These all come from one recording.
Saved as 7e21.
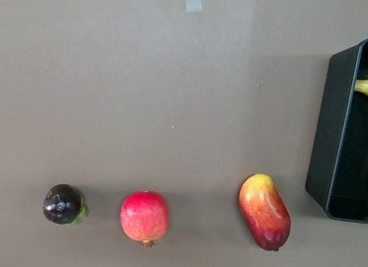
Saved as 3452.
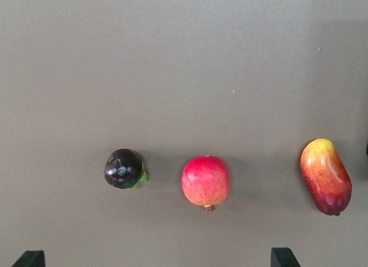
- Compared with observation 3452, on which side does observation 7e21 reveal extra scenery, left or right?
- Right.
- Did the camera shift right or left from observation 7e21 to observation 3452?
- Left.
